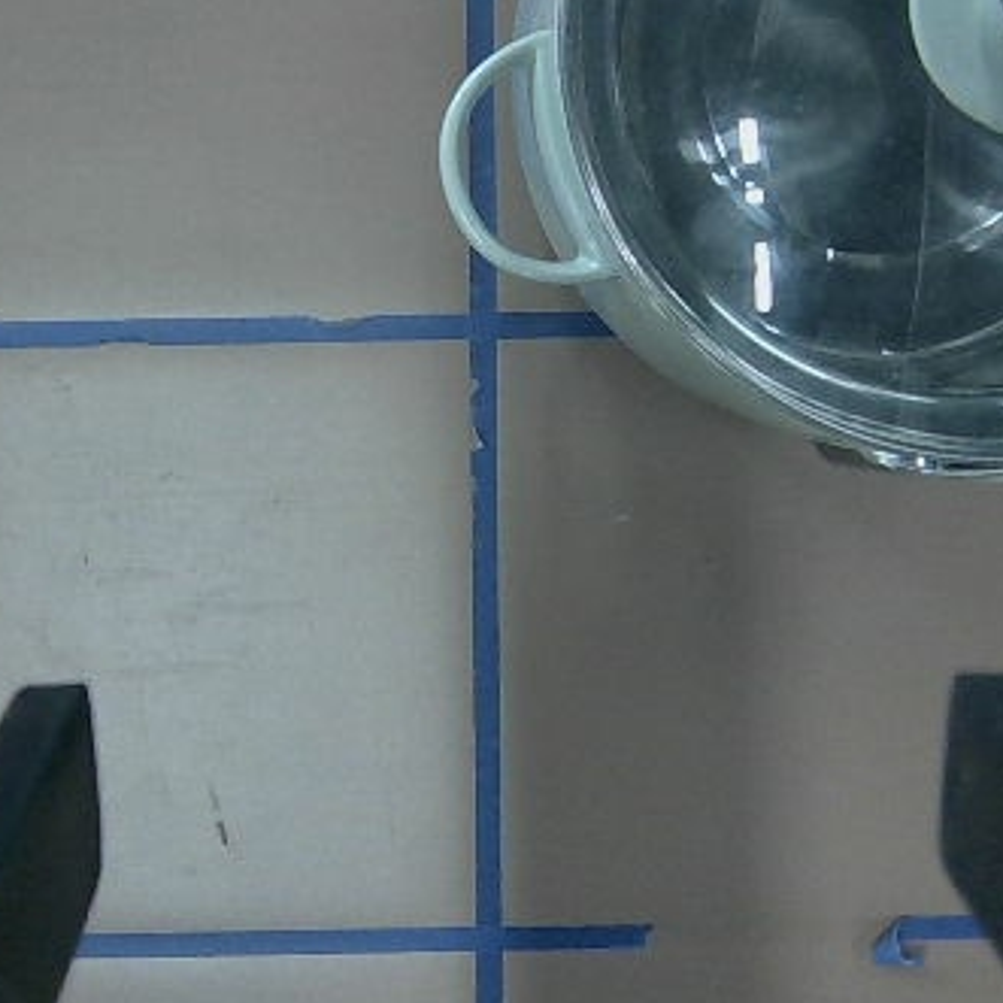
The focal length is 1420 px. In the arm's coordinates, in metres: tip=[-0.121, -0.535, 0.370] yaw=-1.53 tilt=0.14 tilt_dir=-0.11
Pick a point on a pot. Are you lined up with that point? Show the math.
Pot: pixel (931, 62)
Spot straight below the gripper: (450, 409)
Offset right in the image ≈ 0.118 m
Offset up in the image ≈ 0.100 m
Image right, in the arm's axes = (cos(yaw), sin(yaw)) = (cos(-1.53), sin(-1.53)) = (0.041, -0.999)
Image up, in the arm's axes = (-sin(yaw), cos(yaw)) = (0.999, 0.041)
Move = offset right × image right + offset up × image up = 0.118 × (0.041, -0.999) + 0.100 × (0.999, 0.041) = (0.105, -0.114) m
Target = tip + move = (-0.121, -0.535) + (0.105, -0.114) = (-0.016, -0.649) m
Distance to move = √(0.105² + (-0.114)²) = 0.155 m
Lined up (within 0.02 m)? 0.155 ≥ 0.02, so no
